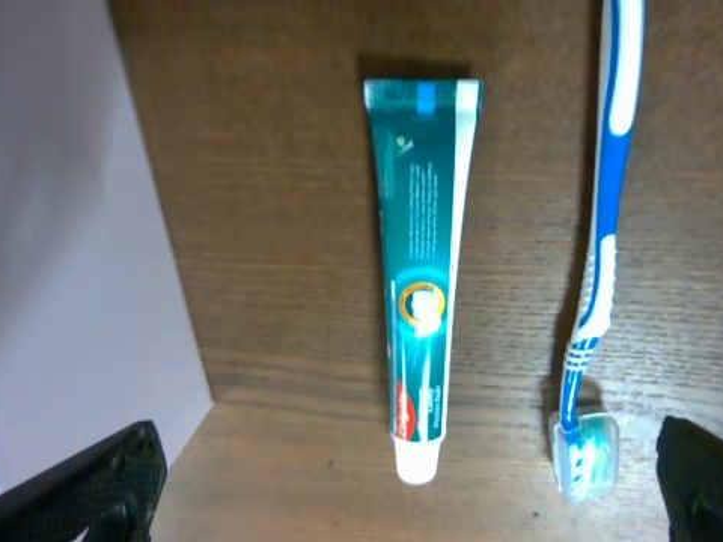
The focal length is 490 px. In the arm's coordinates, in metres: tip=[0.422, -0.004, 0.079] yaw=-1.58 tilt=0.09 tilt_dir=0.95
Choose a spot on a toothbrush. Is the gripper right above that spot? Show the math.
Toothbrush: at (585, 434)
Spot straight below the gripper: (415, 295)
Gap right in the picture ≈ 0.064 m
Gap up in the picture ≈ -0.055 m
Picture right, in the arm's axes = (cos(yaw), sin(yaw)) = (cos(-1.58), sin(-1.58)) = (-0.009, -1.000)
Picture up, in the arm's axes = (-sin(yaw), cos(yaw)) = (1.000, -0.009)
Move = gap right × picture right + gap up × picture up = 0.064 × (-0.009, -1.000) + (-0.055) × (1.000, -0.009) = (-0.056, -0.064) m
Goal = tip + move = (0.422, -0.004) + (-0.056, -0.064) = (0.366, -0.068) m
Distance to move = √((-0.056)² + (-0.064)²) = 0.085 m
Lined up (within 0.02 m)? 0.085 ≥ 0.02, so no
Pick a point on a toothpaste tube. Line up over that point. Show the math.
Toothpaste tube: at (424, 112)
Spot straight below the gripper: (415, 295)
Gap right in the picture ≈ 0.001 m
Gap up in the picture ≈ 0.058 m
Picture right, in the arm's axes = (cos(yaw), sin(yaw)) = (cos(-1.58), sin(-1.58)) = (-0.009, -1.000)
Picture up, in the arm's axes = (-sin(yaw), cos(yaw)) = (1.000, -0.009)
Move = gap right × picture right + gap up × picture up = 0.001 × (-0.009, -1.000) + 0.058 × (1.000, -0.009) = (0.058, -0.002) m
Goal = tip + move = (0.422, -0.004) + (0.058, -0.002) = (0.480, -0.006) m
Distance to move = √(0.058² + (-0.002)²) = 0.058 m
Already lined up (within 0.02 m)? 0.058 ≥ 0.02, so no
